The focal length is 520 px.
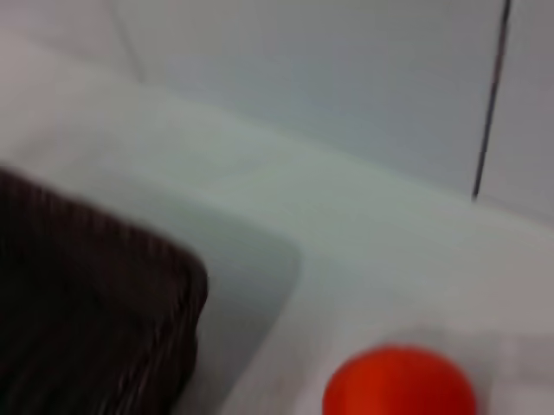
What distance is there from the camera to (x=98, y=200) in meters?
0.49

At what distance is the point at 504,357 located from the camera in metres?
0.38
